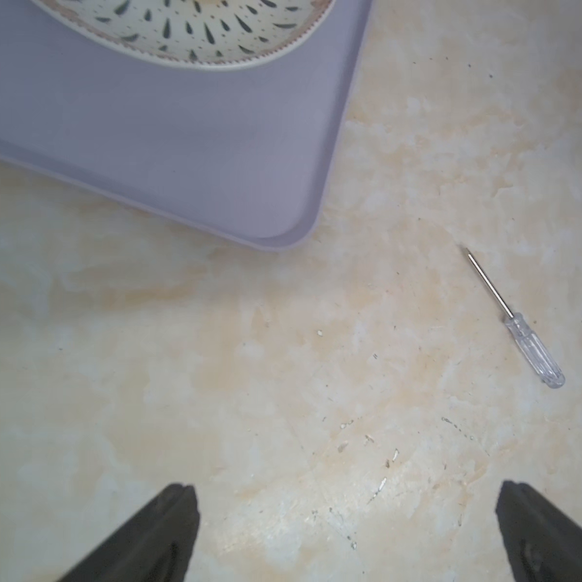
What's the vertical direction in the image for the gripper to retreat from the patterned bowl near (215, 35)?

Down.

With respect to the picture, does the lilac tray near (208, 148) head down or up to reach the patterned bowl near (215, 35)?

Up.

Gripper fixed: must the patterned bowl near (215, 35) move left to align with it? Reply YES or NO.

NO.

